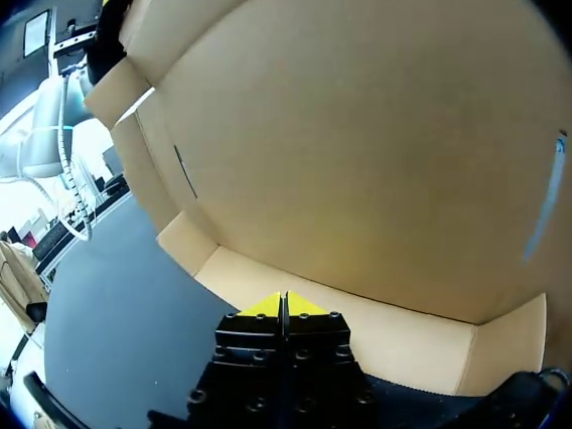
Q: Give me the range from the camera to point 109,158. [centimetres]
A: I'd say 198.4 centimetres.
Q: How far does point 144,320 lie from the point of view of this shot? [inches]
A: Roughly 4.8 inches from the viewpoint.
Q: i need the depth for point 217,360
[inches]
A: I'd say 2.4 inches.
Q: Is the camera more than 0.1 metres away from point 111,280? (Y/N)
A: Y.
